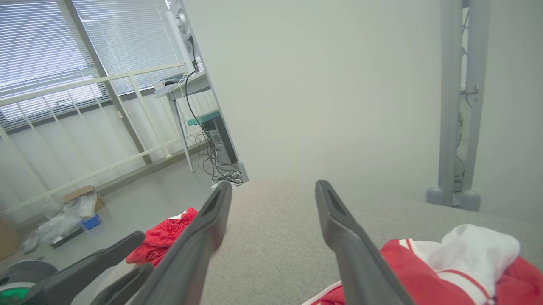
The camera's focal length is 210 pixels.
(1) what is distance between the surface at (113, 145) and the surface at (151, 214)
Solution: 124.8 cm
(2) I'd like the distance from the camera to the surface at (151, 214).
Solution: 154.8 cm
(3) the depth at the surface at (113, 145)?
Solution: 226.0 cm
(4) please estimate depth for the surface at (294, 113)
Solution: 77.4 cm
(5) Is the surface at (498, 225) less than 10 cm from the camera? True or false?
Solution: false
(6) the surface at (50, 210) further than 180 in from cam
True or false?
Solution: false
